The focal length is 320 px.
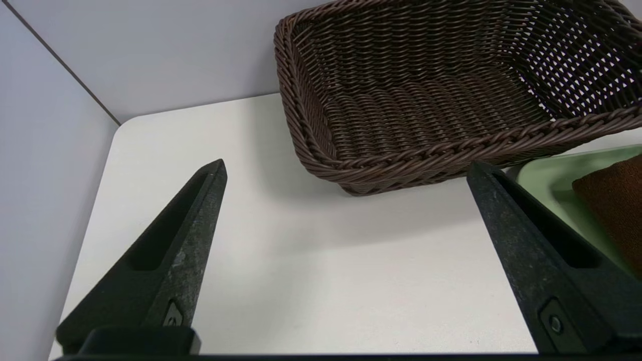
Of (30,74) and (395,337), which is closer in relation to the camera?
(395,337)

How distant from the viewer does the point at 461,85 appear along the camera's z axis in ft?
1.215

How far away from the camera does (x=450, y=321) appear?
0.251 metres

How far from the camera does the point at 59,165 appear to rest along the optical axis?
1.064 feet

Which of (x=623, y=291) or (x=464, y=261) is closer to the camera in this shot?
(x=623, y=291)

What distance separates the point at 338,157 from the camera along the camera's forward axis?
1.090 feet

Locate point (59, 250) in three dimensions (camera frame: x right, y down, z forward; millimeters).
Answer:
(-250, 70, 309)

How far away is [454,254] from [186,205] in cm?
24.9

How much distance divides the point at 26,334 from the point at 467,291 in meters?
0.365

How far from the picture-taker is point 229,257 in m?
0.300

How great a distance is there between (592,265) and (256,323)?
0.246m

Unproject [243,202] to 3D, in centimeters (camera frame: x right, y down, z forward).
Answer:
(-7.6, 2.5, 33.0)

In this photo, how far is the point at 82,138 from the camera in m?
0.358

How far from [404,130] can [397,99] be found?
0.046 metres

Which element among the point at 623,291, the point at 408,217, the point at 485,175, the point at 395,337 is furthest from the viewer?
the point at 408,217

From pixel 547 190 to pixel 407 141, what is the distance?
13.6cm

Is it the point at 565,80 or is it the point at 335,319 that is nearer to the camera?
the point at 335,319

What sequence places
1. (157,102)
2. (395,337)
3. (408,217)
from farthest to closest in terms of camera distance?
(157,102) → (408,217) → (395,337)

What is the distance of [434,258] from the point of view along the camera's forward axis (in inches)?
10.97

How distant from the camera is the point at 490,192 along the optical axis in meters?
0.102

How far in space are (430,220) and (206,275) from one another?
21.0 cm

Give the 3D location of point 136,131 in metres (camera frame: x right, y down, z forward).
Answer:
(-0.227, -0.059, 0.401)

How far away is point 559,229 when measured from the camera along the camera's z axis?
8.2cm
